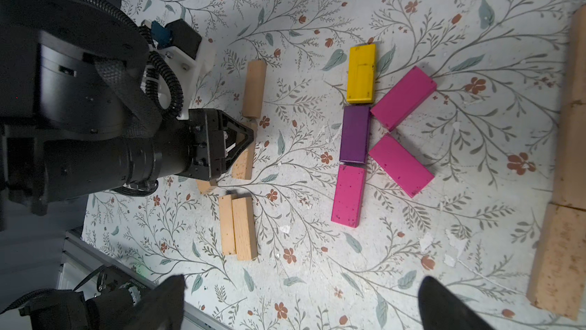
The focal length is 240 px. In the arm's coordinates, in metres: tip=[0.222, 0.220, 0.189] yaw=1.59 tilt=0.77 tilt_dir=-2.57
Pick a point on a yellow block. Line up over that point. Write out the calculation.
Yellow block: pixel (361, 56)
Where the gripper would land: (379, 233)
Error right in the picture ≈ -0.009 m
Error up in the picture ≈ 0.182 m
Picture right, in the arm's axes = (cos(yaw), sin(yaw)) = (cos(1.59), sin(1.59)) = (-0.019, 1.000)
Picture up, in the arm's axes = (-sin(yaw), cos(yaw)) = (-1.000, -0.019)
Move = error right · picture right + error up · picture up = -0.009 · (-0.019, 1.000) + 0.182 · (-1.000, -0.019) = (-0.182, -0.012) m
New position = tip + move = (0.222, 0.220) + (-0.182, -0.012) = (0.040, 0.208) m
Distance to move = √((-0.182)² + (-0.012)²) = 0.182 m
Lined up to begin with (within 0.02 m)? 0.182 ≥ 0.02, so no
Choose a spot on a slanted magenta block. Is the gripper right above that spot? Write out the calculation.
Slanted magenta block: pixel (401, 165)
Where the gripper would land: (379, 233)
Error right in the picture ≈ 0.026 m
Error up in the picture ≈ 0.065 m
Picture right, in the arm's axes = (cos(yaw), sin(yaw)) = (cos(1.59), sin(1.59)) = (-0.019, 1.000)
Picture up, in the arm's axes = (-sin(yaw), cos(yaw)) = (-1.000, -0.019)
Move = error right · picture right + error up · picture up = 0.026 · (-0.019, 1.000) + 0.065 · (-1.000, -0.019) = (-0.065, 0.025) m
New position = tip + move = (0.222, 0.220) + (-0.065, 0.025) = (0.157, 0.245) m
Distance to move = √((-0.065)² + 0.025²) = 0.070 m
Lined up (within 0.02 m)? 0.070 ≥ 0.02, so no
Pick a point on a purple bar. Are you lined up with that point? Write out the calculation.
Purple bar: pixel (356, 112)
Where the gripper would land: (379, 233)
Error right in the picture ≈ -0.016 m
Error up in the picture ≈ 0.122 m
Picture right, in the arm's axes = (cos(yaw), sin(yaw)) = (cos(1.59), sin(1.59)) = (-0.019, 1.000)
Picture up, in the arm's axes = (-sin(yaw), cos(yaw)) = (-1.000, -0.019)
Move = error right · picture right + error up · picture up = -0.016 · (-0.019, 1.000) + 0.122 · (-1.000, -0.019) = (-0.122, -0.018) m
New position = tip + move = (0.222, 0.220) + (-0.122, -0.018) = (0.100, 0.202) m
Distance to move = √((-0.122)² + (-0.018)²) = 0.123 m
Lined up (within 0.02 m)? 0.123 ≥ 0.02, so no
